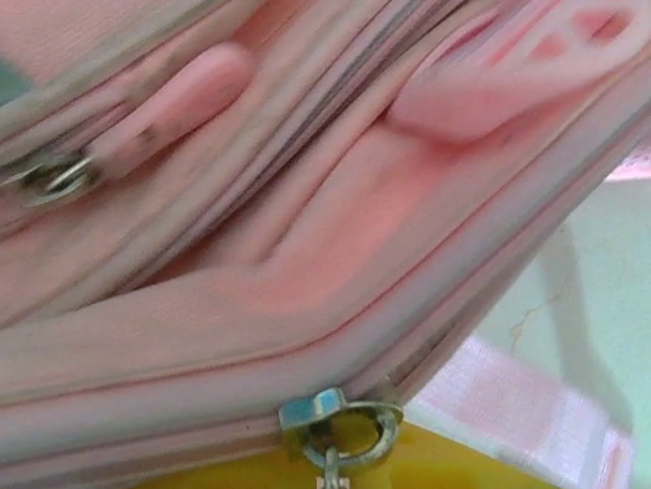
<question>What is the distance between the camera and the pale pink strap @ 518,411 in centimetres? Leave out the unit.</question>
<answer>19.6</answer>
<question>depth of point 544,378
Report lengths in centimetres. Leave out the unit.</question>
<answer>20.0</answer>
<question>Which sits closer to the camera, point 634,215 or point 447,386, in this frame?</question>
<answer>point 447,386</answer>
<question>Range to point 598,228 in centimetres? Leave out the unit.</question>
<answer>22.0</answer>
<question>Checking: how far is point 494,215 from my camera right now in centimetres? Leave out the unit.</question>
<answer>8.0</answer>
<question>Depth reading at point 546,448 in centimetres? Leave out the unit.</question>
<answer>19.3</answer>
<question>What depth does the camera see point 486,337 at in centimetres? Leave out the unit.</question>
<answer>20.2</answer>
